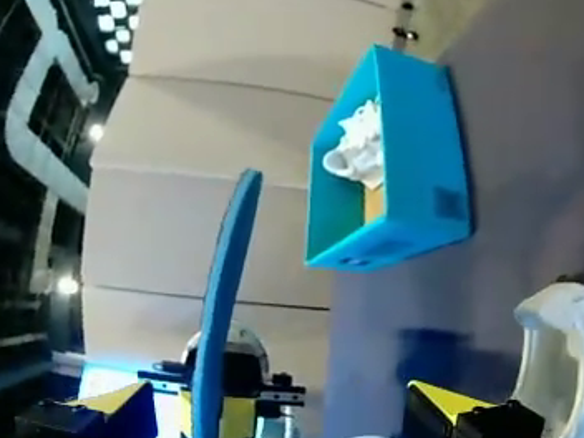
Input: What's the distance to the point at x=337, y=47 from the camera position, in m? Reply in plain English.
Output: In this image, the depth of the point at x=337, y=47 is roughly 2.2 metres.
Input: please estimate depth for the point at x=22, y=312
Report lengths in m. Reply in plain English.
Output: From the lens, the point at x=22, y=312 is about 4.3 metres away.
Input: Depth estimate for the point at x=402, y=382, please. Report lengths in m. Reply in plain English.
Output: Looking through the camera, the point at x=402, y=382 is about 0.5 metres away.
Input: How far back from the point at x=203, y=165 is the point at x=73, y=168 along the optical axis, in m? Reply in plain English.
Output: The difference in camera distance, the point at x=73, y=168 minus the point at x=203, y=165, is 3.3 metres.
